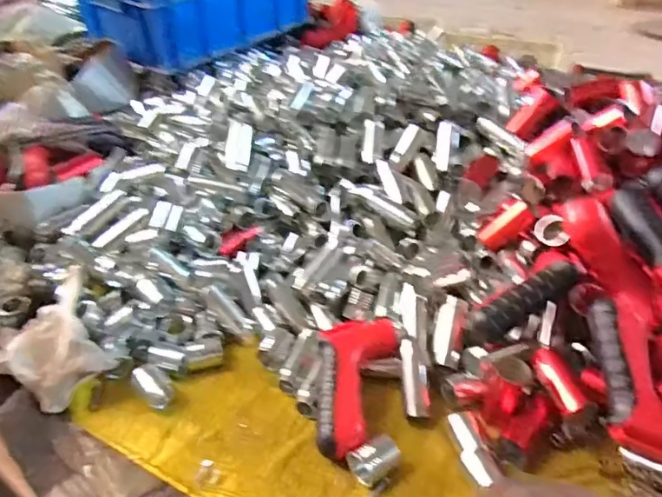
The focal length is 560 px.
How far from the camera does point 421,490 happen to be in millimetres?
456

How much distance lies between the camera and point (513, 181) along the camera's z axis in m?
0.68

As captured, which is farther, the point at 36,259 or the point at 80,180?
the point at 80,180

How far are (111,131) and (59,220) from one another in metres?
0.18

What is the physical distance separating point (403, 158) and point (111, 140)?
1.341 feet

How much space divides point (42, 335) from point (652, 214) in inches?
23.17

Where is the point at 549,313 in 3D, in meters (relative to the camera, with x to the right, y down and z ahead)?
(0.217, 0.064, 0.557)

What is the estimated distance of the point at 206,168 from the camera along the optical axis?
0.70m

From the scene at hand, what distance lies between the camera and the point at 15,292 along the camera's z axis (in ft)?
2.00

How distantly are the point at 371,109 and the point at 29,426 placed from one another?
1.760 ft

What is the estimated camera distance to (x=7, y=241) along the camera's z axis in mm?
652

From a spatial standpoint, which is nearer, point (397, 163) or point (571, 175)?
point (571, 175)

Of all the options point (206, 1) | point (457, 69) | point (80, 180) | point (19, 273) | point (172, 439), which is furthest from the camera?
point (206, 1)

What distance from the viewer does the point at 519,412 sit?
495 mm

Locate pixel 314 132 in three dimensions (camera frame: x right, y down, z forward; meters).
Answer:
(-0.023, -0.159, 0.758)

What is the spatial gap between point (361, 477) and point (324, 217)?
318 mm

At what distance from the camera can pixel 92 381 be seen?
1.742 ft

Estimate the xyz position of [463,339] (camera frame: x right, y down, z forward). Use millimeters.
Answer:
(128, 87, 541)

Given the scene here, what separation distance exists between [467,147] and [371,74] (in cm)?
19.2

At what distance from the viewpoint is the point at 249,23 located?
1.07m

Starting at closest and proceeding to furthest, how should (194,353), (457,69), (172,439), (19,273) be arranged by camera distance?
(172,439)
(194,353)
(19,273)
(457,69)

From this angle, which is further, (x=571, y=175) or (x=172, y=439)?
(x=571, y=175)

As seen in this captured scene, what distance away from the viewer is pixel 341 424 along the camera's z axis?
0.47 meters
